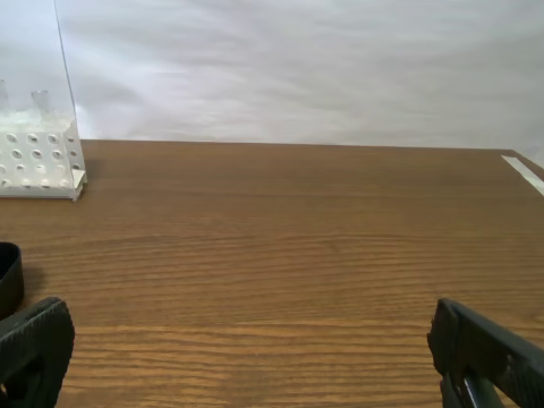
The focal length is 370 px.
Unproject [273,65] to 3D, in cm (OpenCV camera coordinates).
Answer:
(0.2, -21.1, 56.6)

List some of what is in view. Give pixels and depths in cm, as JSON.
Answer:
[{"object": "white wall", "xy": [320, 68], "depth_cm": 57.8}]

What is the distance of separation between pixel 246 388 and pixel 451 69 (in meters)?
0.576

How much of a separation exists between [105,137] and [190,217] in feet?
0.873

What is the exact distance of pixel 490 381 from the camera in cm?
7.2

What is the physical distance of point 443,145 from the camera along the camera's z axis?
2.238 ft

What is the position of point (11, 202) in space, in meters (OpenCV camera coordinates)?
(-0.310, -0.002, 0.421)

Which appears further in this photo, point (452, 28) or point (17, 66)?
point (452, 28)

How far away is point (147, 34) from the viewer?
1.700 feet

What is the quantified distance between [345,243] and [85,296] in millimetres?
268

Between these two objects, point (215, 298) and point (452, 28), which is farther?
point (452, 28)

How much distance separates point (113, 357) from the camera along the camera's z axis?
0.267 m

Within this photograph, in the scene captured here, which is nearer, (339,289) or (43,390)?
(43,390)

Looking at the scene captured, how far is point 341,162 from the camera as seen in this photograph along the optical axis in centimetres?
59.3

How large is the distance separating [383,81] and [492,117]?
8.61 inches

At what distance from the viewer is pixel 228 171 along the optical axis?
53.3cm

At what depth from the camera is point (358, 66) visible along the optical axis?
1.914ft

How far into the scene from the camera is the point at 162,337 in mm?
287
